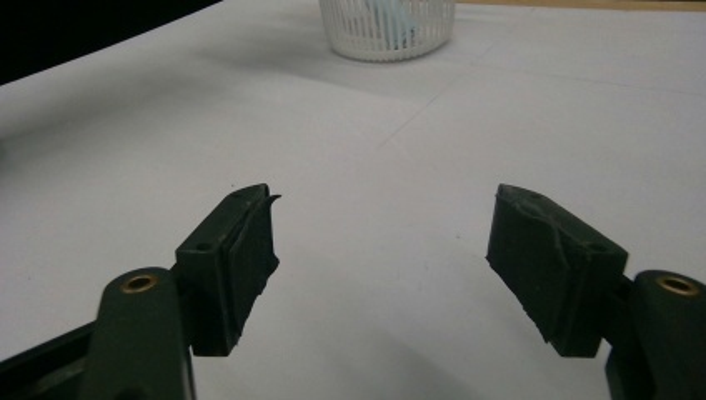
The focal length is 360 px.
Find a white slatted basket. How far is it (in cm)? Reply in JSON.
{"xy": [378, 29], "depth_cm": 30.0}
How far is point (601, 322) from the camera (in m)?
0.07
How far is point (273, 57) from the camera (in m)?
0.38
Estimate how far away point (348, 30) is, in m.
0.32
